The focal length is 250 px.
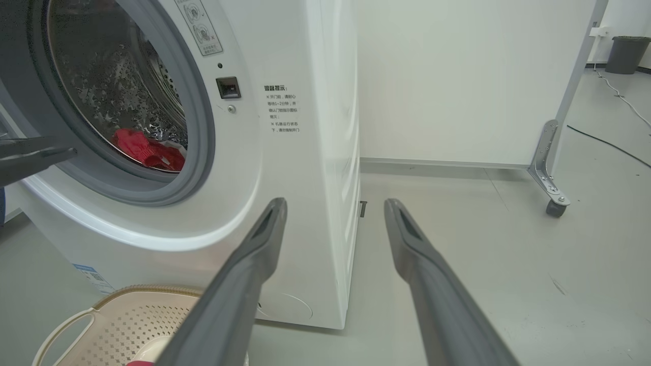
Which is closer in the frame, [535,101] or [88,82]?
[88,82]

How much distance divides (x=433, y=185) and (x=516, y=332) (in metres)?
0.48

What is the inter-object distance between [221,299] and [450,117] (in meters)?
0.82

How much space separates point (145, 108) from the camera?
57.0 cm

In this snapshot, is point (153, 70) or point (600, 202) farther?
point (600, 202)

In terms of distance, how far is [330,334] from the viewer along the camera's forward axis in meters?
0.46

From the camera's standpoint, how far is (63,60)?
1.184 feet

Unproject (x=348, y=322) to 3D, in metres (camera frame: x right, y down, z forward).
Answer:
(0.045, 0.274, 0.479)

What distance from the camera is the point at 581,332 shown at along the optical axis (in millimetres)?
425

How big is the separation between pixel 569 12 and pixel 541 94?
0.19m

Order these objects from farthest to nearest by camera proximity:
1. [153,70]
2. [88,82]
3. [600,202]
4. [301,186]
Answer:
[600,202], [153,70], [88,82], [301,186]

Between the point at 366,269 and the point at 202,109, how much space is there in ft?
1.59

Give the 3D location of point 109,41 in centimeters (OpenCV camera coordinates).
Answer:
(-42.7, -27.7, 47.8)

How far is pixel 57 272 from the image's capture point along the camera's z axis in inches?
25.02

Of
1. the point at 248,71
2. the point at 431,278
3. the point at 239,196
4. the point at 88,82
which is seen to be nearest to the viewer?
the point at 431,278

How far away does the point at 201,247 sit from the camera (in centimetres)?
36.4

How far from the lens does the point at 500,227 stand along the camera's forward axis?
662 mm

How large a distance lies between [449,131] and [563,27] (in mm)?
346

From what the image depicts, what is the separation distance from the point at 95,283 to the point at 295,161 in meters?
0.58

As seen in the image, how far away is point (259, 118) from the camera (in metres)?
0.24

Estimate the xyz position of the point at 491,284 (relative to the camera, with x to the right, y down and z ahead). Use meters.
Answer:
(0.356, 0.222, 0.525)

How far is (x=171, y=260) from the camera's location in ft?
1.31

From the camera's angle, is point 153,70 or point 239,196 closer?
point 239,196
